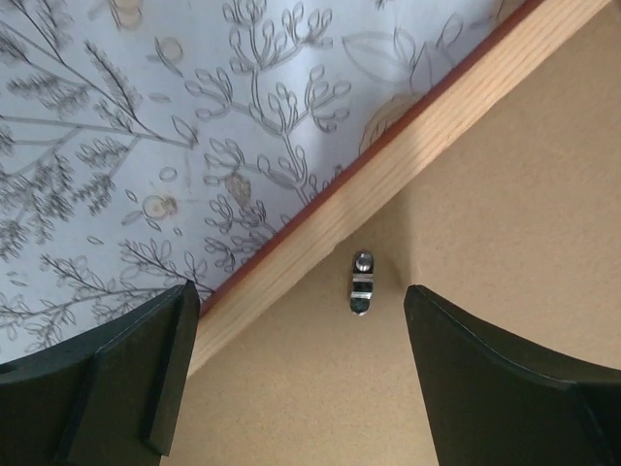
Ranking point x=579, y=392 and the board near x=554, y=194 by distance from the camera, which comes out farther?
board near x=554, y=194
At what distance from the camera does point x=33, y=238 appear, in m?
0.16
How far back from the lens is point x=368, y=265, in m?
0.15
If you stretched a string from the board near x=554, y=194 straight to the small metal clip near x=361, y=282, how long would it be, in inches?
3
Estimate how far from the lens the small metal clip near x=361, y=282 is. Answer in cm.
16
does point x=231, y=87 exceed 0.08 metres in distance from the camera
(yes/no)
yes
